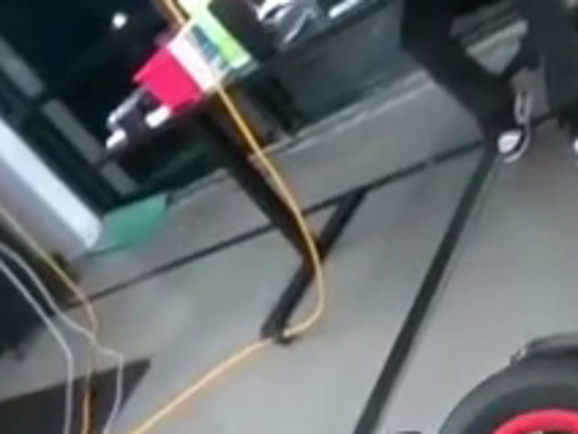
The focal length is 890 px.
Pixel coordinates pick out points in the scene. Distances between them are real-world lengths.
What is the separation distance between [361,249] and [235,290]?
2.030ft

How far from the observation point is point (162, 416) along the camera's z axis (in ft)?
9.373

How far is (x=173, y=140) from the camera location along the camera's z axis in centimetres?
441.4

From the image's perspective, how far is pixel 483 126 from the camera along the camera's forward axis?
265.2 centimetres

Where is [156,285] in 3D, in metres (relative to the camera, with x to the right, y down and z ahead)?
(-0.575, 0.308, 3.926)

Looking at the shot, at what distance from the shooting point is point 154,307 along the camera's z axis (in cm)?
373.0

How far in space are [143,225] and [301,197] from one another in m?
1.379

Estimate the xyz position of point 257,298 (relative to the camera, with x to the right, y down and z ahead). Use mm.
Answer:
(-104, 288, 3062)

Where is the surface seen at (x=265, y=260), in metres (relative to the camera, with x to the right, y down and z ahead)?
(-0.080, 0.167, 3.267)

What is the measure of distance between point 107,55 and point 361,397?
246.8 centimetres

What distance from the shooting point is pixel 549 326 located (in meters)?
1.923

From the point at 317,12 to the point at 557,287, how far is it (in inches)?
32.51

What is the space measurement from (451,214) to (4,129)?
269.0 centimetres

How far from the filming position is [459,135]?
3.001 m

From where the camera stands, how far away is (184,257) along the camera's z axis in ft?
12.899

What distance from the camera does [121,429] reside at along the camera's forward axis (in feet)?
9.777

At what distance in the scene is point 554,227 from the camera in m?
2.206

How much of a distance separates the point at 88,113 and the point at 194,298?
4.400 feet
